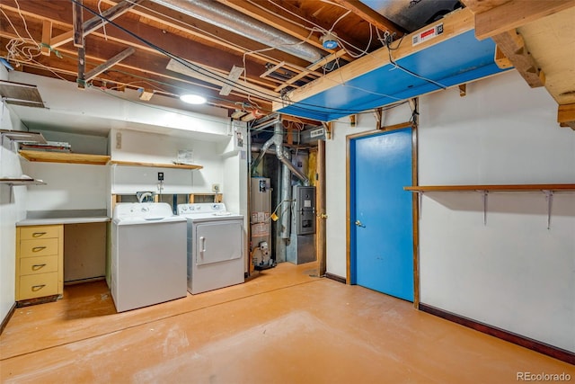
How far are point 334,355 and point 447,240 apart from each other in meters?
1.58

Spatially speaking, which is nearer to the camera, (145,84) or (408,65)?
(408,65)

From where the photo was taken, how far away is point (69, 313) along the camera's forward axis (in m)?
2.79

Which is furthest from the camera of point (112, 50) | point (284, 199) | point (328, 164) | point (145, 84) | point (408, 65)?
point (284, 199)

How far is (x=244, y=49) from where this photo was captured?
2266mm

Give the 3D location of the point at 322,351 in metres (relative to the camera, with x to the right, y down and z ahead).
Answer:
(0.28, 1.26, 2.11)

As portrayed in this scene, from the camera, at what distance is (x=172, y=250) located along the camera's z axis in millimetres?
3182

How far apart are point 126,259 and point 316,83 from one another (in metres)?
2.74

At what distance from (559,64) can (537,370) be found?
2057mm

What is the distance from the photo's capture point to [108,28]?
6.75 ft

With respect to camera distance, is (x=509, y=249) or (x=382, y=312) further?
(x=382, y=312)

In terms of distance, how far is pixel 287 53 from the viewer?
240cm

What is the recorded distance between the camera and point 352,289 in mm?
3473

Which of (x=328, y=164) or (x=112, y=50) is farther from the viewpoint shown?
(x=328, y=164)

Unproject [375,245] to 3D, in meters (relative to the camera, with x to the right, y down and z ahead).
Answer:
(1.12, 0.69, 3.40)

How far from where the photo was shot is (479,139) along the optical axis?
2.43 m

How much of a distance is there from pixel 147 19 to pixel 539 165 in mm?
3306

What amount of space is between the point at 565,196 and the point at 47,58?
4638 mm

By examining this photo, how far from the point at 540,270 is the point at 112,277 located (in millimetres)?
4238

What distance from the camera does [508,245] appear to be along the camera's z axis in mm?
2266

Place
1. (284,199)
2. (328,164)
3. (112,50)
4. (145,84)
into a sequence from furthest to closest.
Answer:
(284,199) → (328,164) → (145,84) → (112,50)

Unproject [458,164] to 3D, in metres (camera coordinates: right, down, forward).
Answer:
(1.66, -0.27, 2.57)

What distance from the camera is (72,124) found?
3.25m
